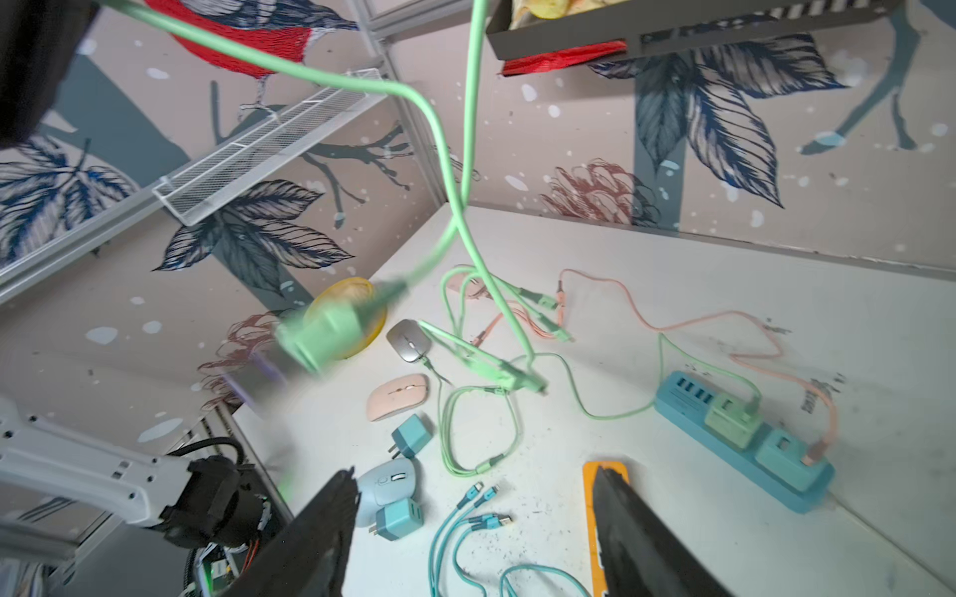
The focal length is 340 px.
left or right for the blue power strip Right
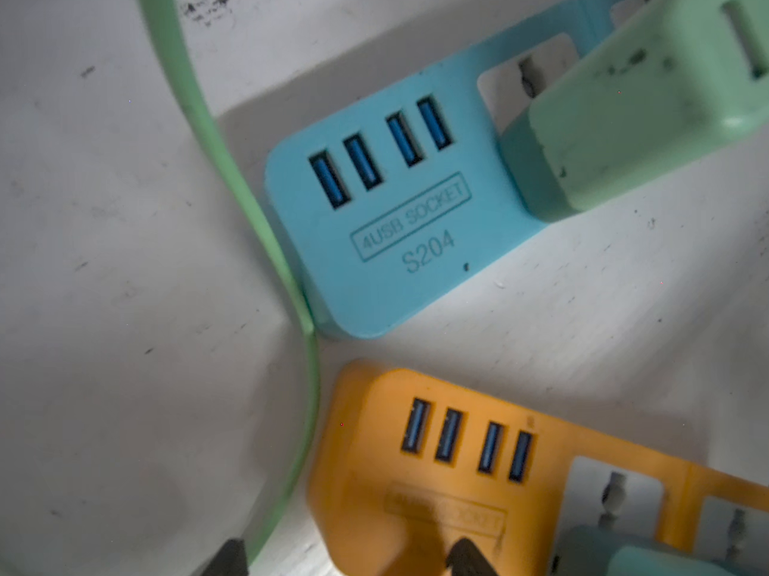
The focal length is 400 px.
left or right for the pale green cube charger Right
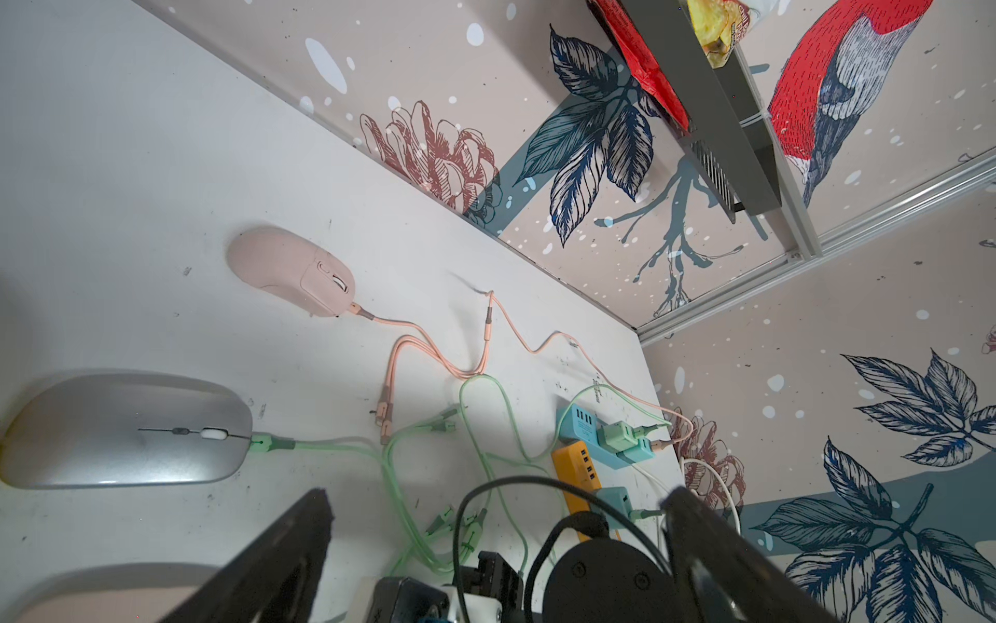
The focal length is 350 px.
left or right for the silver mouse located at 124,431 Left
